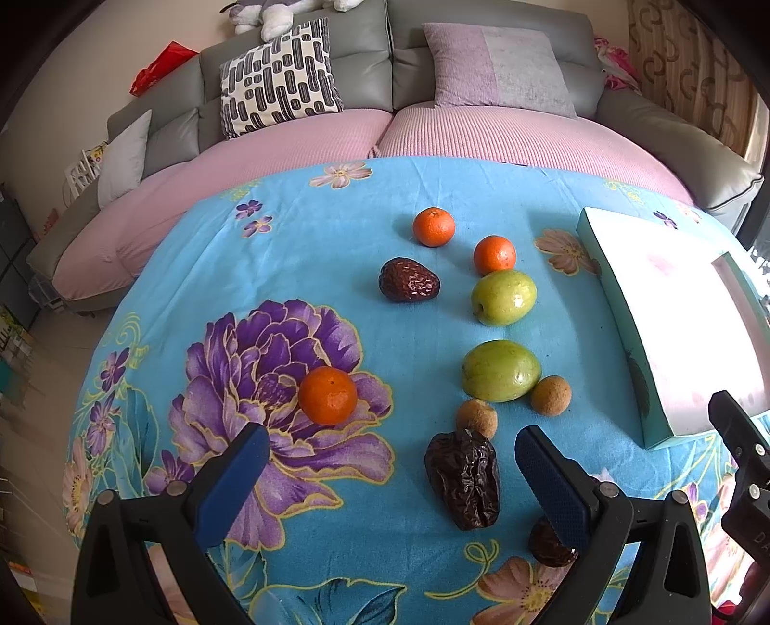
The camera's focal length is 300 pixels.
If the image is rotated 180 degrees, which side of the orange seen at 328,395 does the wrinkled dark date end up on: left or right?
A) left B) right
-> A) left
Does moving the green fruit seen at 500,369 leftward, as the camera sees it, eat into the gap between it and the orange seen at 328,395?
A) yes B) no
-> A) yes
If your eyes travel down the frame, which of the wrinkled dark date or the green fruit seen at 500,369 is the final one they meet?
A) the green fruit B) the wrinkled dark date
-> B) the wrinkled dark date
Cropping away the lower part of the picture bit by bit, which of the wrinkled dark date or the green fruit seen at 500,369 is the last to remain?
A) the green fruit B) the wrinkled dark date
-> A) the green fruit
